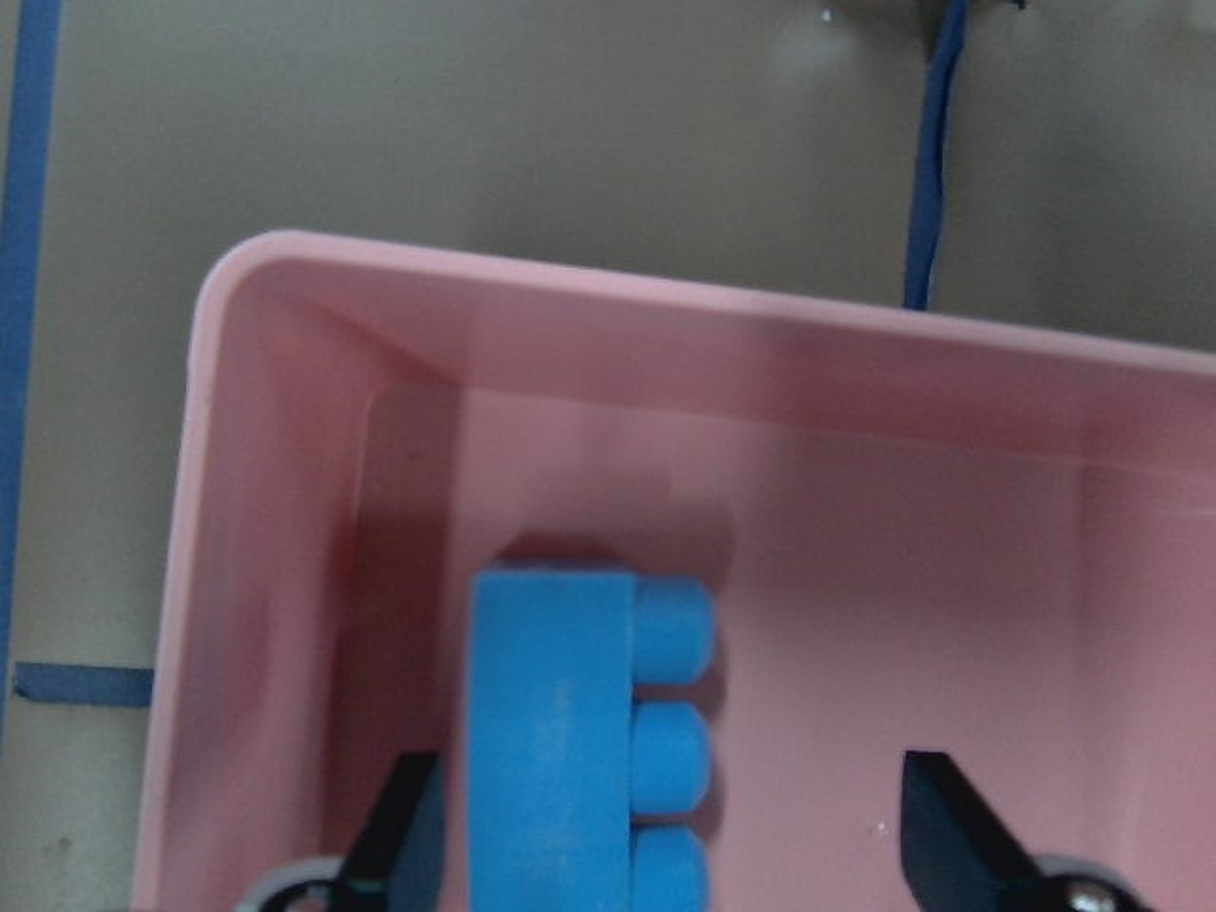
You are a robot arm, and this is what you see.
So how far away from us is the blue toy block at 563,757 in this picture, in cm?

20.8

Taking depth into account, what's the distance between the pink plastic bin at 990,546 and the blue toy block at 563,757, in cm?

13.8

